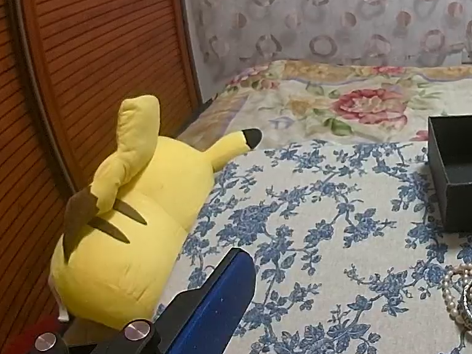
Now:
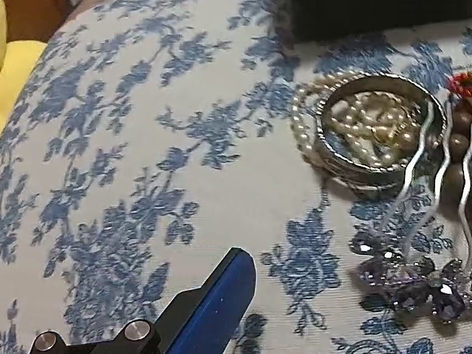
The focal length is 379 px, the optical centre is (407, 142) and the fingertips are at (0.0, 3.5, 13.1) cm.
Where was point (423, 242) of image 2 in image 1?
out of view
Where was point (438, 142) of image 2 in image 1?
out of view
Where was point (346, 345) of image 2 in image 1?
out of view
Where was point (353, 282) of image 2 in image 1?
out of view
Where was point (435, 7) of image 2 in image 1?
out of view
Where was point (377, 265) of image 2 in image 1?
out of view
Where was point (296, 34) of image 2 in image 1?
[445, 227]
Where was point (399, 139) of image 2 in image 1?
out of view
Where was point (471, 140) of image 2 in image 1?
out of view
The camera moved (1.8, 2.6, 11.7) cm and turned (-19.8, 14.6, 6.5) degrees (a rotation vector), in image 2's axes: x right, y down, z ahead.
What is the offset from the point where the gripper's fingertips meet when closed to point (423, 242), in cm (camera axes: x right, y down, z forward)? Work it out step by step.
Same point in image 1: out of view, so can't triangulate
Estimated depth ~ 14.7 cm
Right of the camera = (x - centre x) * depth / focal length = (423 - 407) * 14.7 / 379 = 0.6 cm
Down from the camera = (y - centre y) * depth / focal length = (242 - 142) * 14.7 / 379 = 3.9 cm
Offset = (right, down, depth) - fingertips = (0.6, 3.9, 14.7) - (0.0, 3.5, 13.1) = (0.6, 0.4, 1.6) cm
If I closed now, would that point be between the fingertips? maybe
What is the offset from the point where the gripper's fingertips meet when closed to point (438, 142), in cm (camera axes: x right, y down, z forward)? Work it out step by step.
Same point in image 1: out of view, so can't triangulate
Estimated depth ~ 16.5 cm
Right of the camera = (x - centre x) * depth / focal length = (438 - 407) * 16.5 / 379 = 1.3 cm
Down from the camera = (y - centre y) * depth / focal length = (142 - 142) * 16.5 / 379 = 0.0 cm
Offset = (right, down, depth) - fingertips = (1.3, 0.0, 16.5) - (0.0, 3.5, 13.1) = (1.3, -3.5, 3.4) cm
If I closed now, would that point be between the fingertips? no
